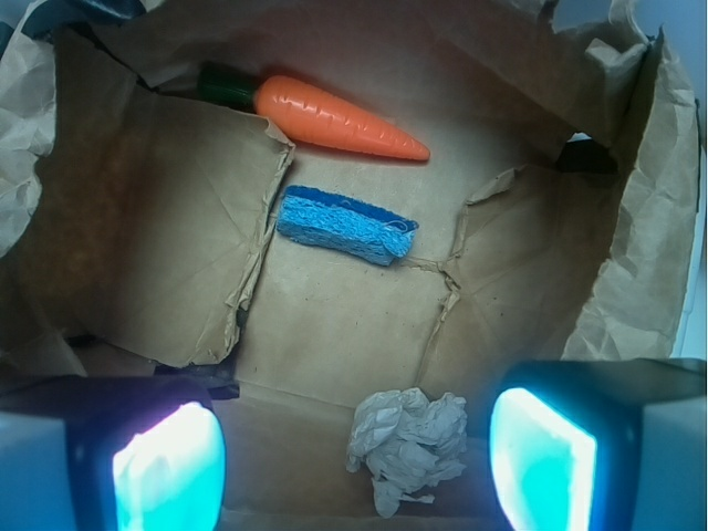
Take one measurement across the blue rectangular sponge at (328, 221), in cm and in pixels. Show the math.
Real span ≈ 6.6 cm
Opposite edges: (280, 208), (410, 244)
Apparent span = √((410 - 280)² + (244 - 208)²) = 135 px
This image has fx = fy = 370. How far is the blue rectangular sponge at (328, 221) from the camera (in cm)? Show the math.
Distance from the camera = focal length · real span / apparent span = 370 · 6.6 / 135 = 18.1 cm
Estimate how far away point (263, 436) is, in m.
0.188
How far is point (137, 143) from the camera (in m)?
0.208
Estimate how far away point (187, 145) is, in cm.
20.7
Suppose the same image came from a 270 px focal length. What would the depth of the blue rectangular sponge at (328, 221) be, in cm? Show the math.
Distance from the camera = focal length · real span / apparent span = 270 · 6.6 / 135 = 13.2 cm
